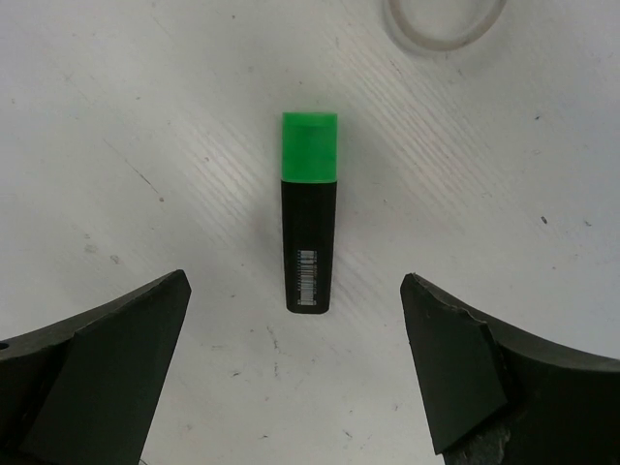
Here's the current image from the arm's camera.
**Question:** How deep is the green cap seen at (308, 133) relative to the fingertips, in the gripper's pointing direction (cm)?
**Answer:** 6.5cm forward.

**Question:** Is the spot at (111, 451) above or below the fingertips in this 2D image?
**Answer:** Below.

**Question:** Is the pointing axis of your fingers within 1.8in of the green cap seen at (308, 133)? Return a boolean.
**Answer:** True

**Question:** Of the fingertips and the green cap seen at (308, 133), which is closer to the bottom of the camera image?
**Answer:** The fingertips.

